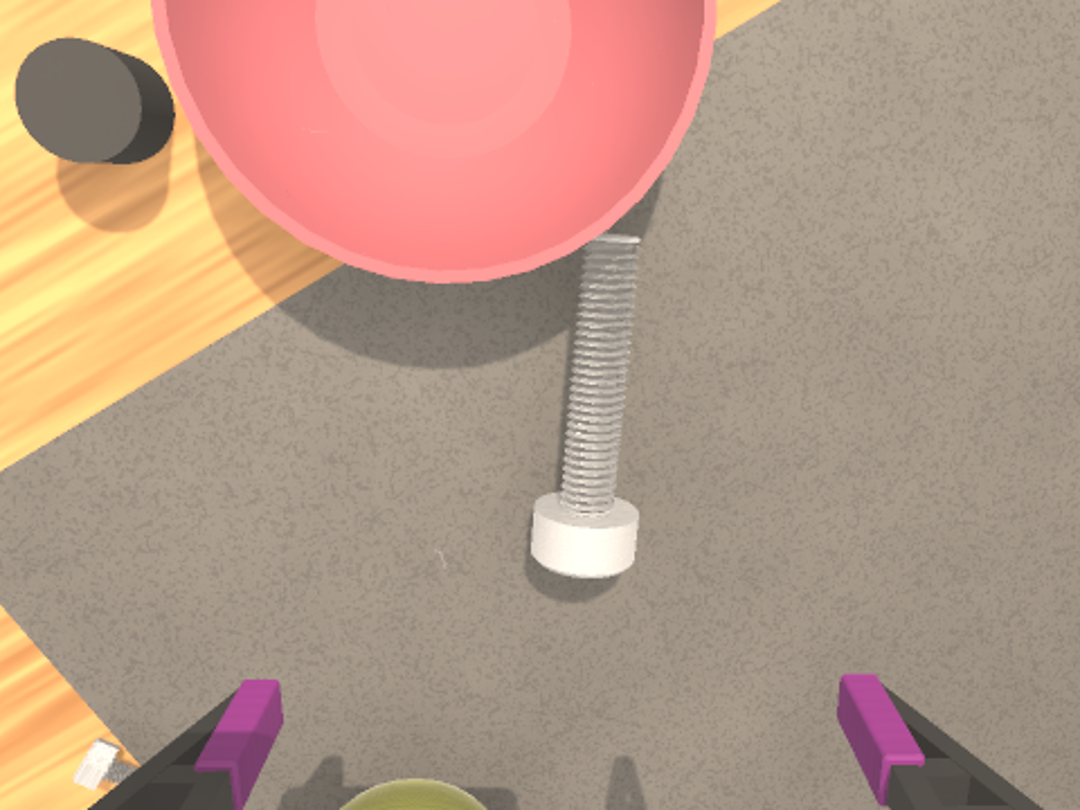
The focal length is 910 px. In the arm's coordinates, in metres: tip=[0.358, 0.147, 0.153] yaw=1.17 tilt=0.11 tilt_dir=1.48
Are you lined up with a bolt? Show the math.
Bolt: at (588, 505)
Where the gripper would land: (508, 427)
Gap right in the image ≈ 0.021 m
Gap up in the image ≈ -0.017 m
Image right, in the arm's axes = (cos(yaw), sin(yaw)) = (cos(1.17), sin(1.17)) = (0.390, 0.921)
Image up, in the arm's axes = (-sin(yaw), cos(yaw)) = (-0.921, 0.390)
Move = gap right × image right + gap up × image up = 0.021 × (0.390, 0.921) + (-0.017) × (-0.921, 0.390) = (0.024, 0.013) m
Goal = tip + move = (0.358, 0.147) + (0.024, 0.013) = (0.382, 0.160) m
Length of the move = √(0.024² + 0.013²) = 0.027 m
Lined up (within 0.02 m)? 0.027 ≥ 0.02, so no
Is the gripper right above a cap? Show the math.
Cap: at (93, 102)
Where the gripper would land: (508, 427)
Gap right in the image ≈ -0.097 m
Gap up in the image ≈ 0.089 m
Image right, in the arm's axes = (cos(yaw), sin(yaw)) = (cos(1.17), sin(1.17)) = (0.390, 0.921)
Image up, in the arm's axes = (-sin(yaw), cos(yaw)) = (-0.921, 0.390)
Move = gap right × image right + gap up × image up = -0.097 × (0.390, 0.921) + 0.089 × (-0.921, 0.390) = (-0.120, -0.055) m
Goal = tip + move = (0.358, 0.147) + (-0.120, -0.055) = (0.238, 0.092) m
Length of the move = √((-0.120)² + (-0.055)²) = 0.132 m
Lined up (within 0.02 m)? 0.132 ≥ 0.02, so no
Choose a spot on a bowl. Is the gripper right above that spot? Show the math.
Bowl: at (439, 120)
Where the gripper would land: (508, 427)
Gap right in the image ≈ -0.017 m
Gap up in the image ≈ 0.087 m
Image right, in the arm's axes = (cos(yaw), sin(yaw)) = (cos(1.17), sin(1.17)) = (0.390, 0.921)
Image up, in the arm's axes = (-sin(yaw), cos(yaw)) = (-0.921, 0.390)
Move = gap right × image right + gap up × image up = -0.017 × (0.390, 0.921) + 0.087 × (-0.921, 0.390) = (-0.087, 0.018) m
Goal = tip + move = (0.358, 0.147) + (-0.087, 0.018) = (0.271, 0.165) m
Length of the move = √((-0.087)² + 0.018²) = 0.089 m
Lined up (within 0.02 m)? 0.089 ≥ 0.02, so no
